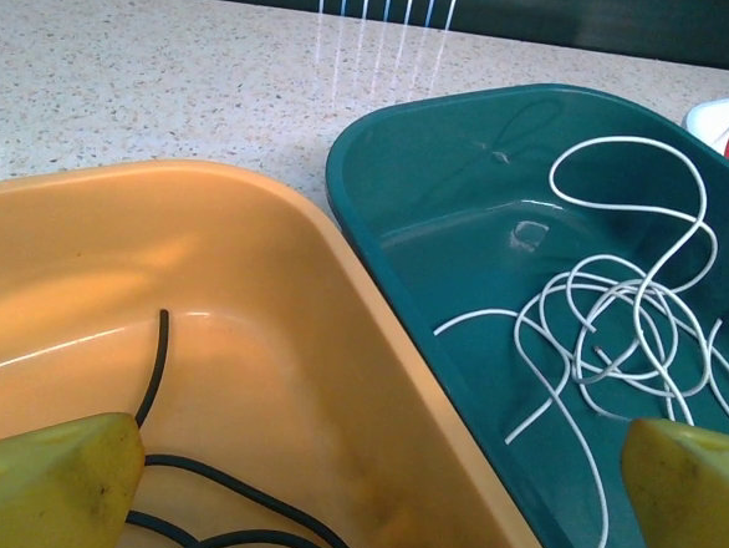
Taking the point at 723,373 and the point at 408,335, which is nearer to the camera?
the point at 408,335

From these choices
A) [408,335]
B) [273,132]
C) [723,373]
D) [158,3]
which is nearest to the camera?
[408,335]

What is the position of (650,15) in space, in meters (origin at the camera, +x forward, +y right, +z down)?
(0.418, 0.254, -0.230)

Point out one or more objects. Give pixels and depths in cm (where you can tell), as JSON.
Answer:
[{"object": "black cable", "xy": [156, 380]}, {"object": "white cable", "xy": [638, 325]}, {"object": "teal tray", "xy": [398, 168], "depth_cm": 20.3}, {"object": "orange tray", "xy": [126, 217], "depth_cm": 15.1}]

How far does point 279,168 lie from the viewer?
0.26 meters

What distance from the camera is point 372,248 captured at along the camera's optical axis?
0.456 ft

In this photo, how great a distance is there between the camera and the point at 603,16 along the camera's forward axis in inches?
16.42

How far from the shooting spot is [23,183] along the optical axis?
0.441 feet

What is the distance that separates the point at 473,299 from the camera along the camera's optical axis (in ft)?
0.69

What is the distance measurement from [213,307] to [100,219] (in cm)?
5.1

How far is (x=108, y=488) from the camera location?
0.09 metres

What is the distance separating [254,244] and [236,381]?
0.162 ft

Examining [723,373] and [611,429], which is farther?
[723,373]

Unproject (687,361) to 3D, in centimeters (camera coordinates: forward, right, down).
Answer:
(20.0, 13.6, 3.7)

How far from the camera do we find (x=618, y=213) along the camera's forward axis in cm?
23.3

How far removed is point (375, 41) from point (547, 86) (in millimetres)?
206

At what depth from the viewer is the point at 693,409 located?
0.19m

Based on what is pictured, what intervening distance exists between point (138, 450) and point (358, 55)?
0.33 metres
